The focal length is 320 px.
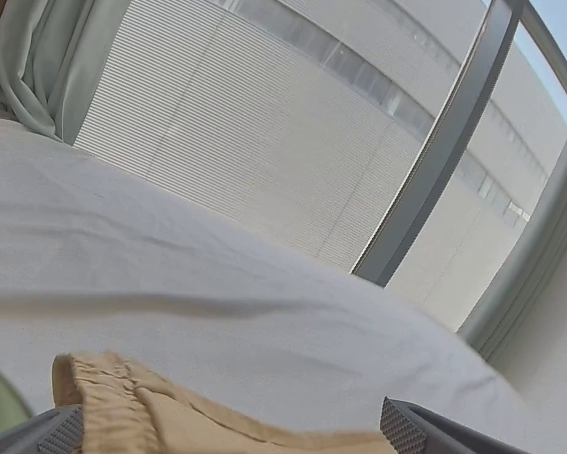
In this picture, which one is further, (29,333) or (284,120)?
(284,120)

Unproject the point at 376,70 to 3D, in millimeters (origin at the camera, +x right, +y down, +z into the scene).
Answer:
(377, -611, 1196)

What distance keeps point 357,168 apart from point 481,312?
3.429ft

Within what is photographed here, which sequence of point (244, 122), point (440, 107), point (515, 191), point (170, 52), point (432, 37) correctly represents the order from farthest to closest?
point (515, 191)
point (440, 107)
point (432, 37)
point (244, 122)
point (170, 52)

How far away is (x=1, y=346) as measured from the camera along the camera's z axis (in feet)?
0.57

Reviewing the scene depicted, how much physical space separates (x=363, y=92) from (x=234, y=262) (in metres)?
0.91

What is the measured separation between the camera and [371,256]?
4.667ft

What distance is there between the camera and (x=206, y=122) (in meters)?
1.04

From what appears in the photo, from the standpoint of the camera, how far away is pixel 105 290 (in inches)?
12.35

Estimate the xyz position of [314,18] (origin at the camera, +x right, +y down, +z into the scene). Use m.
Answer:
(0.131, -0.743, 1.051)

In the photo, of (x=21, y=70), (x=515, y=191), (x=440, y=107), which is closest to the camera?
(x=21, y=70)

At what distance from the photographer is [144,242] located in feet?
1.63

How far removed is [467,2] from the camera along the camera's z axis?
1250 mm

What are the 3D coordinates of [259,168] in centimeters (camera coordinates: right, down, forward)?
(-8.6, -21.1, 115.9)

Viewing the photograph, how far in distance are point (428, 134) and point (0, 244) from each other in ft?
5.01

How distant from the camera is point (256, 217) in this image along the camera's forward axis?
1.21 m

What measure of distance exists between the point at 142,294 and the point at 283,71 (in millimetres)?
981

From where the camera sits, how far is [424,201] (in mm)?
1313

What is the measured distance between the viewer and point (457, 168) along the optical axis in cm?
135.5

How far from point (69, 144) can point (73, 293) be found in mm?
811

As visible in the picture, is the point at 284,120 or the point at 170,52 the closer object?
the point at 170,52

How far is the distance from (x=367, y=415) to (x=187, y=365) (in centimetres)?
24.7

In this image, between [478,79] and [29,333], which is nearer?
[29,333]
